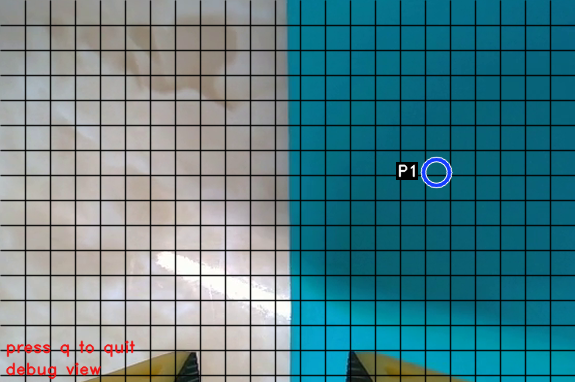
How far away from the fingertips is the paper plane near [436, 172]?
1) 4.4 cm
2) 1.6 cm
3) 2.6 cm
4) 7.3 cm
4
